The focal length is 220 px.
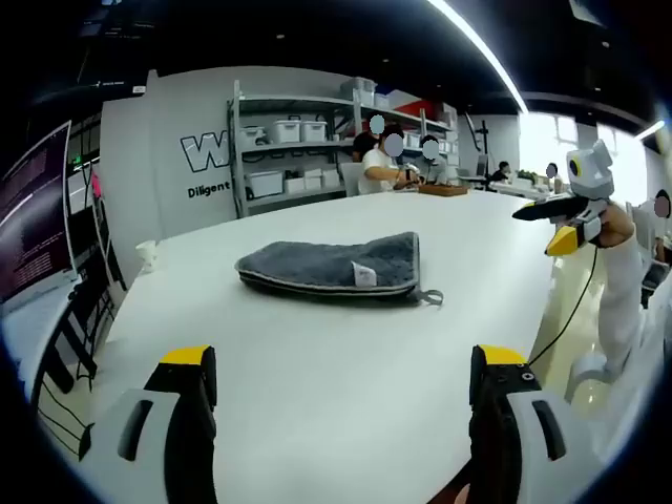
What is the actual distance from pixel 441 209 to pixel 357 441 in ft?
3.292

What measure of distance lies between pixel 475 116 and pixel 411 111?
253.4 centimetres

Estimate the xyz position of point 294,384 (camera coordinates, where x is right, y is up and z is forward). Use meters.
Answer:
(-0.047, -0.138, 0.197)

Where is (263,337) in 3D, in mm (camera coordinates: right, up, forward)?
(-103, -114, 268)

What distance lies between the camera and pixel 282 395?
0.183 meters

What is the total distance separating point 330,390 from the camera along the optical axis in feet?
0.623

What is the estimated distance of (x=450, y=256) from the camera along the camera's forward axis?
0.465 meters

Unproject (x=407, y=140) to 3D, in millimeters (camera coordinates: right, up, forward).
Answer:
(1104, 1821, 3194)

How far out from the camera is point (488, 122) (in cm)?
423.6

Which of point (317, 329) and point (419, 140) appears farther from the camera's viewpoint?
point (419, 140)

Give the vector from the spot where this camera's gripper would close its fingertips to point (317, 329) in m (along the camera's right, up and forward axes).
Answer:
(-0.028, -0.053, 0.159)

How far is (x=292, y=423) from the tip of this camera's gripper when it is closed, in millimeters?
116

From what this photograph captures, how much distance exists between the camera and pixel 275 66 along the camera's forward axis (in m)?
2.203

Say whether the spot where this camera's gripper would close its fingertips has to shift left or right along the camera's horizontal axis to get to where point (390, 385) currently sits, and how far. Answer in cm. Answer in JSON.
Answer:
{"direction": "right", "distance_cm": 5.2}

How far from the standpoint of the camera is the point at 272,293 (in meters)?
0.374

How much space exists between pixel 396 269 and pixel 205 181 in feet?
8.780

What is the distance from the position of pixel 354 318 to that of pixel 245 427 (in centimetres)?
20.2

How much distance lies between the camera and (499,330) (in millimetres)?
229

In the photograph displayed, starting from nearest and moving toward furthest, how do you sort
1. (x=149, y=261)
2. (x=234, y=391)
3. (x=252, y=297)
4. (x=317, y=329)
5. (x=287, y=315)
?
(x=234, y=391) < (x=317, y=329) < (x=287, y=315) < (x=252, y=297) < (x=149, y=261)

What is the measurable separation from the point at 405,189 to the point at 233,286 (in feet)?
5.371

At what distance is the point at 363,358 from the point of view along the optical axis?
9.00 inches

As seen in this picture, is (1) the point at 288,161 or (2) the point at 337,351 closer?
(2) the point at 337,351

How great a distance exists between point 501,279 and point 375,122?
8.007ft

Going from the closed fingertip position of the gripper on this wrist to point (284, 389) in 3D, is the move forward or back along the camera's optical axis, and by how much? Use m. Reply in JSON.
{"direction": "forward", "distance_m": 0.067}

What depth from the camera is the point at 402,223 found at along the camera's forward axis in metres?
0.759

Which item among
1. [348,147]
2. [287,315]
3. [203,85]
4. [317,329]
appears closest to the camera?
[317,329]

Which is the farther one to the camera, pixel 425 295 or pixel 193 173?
pixel 193 173
